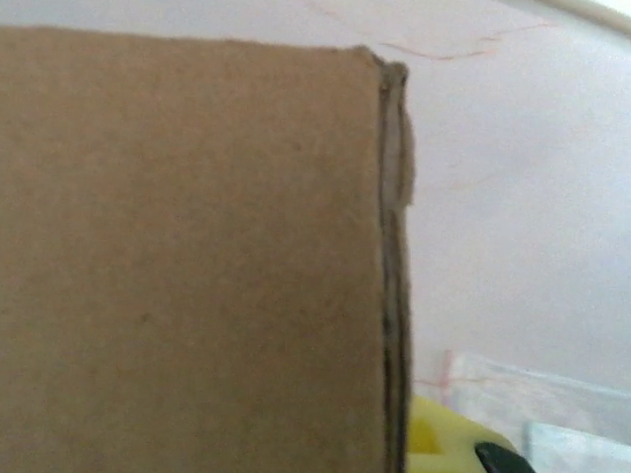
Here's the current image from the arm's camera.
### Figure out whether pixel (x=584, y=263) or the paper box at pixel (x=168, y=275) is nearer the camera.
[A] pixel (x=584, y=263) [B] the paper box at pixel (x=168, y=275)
B

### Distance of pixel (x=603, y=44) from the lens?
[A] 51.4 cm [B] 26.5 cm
B

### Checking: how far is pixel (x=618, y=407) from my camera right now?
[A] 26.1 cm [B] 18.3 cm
B

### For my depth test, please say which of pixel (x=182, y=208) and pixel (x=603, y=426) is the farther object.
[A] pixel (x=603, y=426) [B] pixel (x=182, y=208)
A

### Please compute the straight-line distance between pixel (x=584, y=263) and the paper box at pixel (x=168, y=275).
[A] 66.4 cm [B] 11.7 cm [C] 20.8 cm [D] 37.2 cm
C

